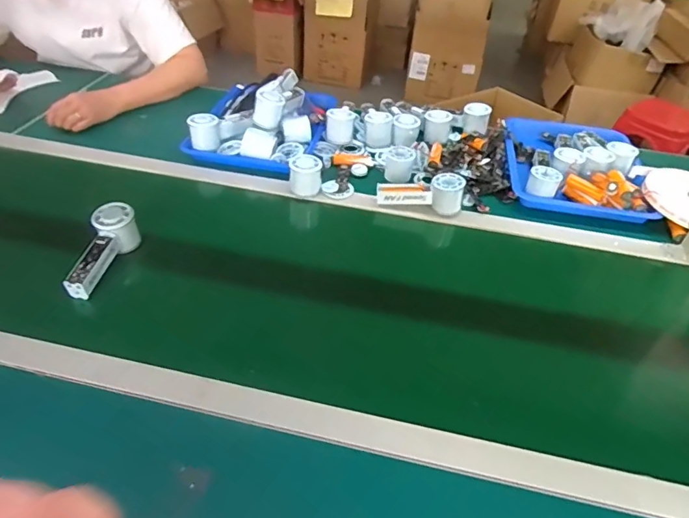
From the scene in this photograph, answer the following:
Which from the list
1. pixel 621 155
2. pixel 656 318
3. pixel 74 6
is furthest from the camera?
pixel 74 6

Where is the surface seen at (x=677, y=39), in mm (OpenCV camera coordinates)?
(1584, -1043, 2310)

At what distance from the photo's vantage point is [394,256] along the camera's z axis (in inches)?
36.86

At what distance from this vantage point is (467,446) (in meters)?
0.537

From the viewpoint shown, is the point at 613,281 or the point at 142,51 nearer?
the point at 613,281

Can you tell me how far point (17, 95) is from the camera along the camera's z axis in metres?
1.088

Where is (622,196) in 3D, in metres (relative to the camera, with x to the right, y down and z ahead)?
(0.475, -0.107, 0.830)

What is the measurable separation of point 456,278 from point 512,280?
0.101 m

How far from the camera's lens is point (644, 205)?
848mm

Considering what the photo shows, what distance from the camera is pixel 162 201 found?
3.166ft

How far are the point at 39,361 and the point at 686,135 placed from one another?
2.287m

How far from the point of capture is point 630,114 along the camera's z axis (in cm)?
201.1

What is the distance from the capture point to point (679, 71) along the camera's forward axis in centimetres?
234.0

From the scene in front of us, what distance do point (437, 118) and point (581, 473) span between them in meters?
0.737

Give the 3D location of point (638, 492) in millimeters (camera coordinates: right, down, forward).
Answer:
(304, 241, 502)

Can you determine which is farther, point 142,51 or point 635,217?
point 142,51

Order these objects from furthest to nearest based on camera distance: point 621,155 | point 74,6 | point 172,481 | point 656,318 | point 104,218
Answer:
point 74,6, point 621,155, point 656,318, point 104,218, point 172,481

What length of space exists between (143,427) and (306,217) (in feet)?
1.628

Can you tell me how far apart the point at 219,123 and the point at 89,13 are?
20.63 inches

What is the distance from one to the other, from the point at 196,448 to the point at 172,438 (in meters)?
0.027

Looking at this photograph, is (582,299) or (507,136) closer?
(582,299)

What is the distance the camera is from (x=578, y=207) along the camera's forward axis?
34.54 inches

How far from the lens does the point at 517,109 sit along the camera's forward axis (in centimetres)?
222.9
